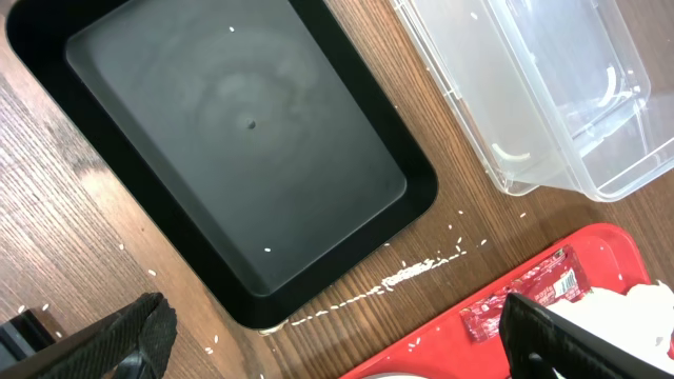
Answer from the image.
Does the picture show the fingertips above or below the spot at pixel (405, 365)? Above.
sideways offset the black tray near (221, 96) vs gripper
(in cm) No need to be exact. Left by 9 centimeters.
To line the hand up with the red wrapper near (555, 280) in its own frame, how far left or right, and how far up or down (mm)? Right by 213 millimeters / down by 153 millimeters.
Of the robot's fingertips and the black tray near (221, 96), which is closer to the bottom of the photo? The robot's fingertips.
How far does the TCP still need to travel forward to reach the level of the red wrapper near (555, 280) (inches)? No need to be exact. Roughly 7 inches.
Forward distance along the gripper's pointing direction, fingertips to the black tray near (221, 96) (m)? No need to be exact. Roughly 0.21 meters.
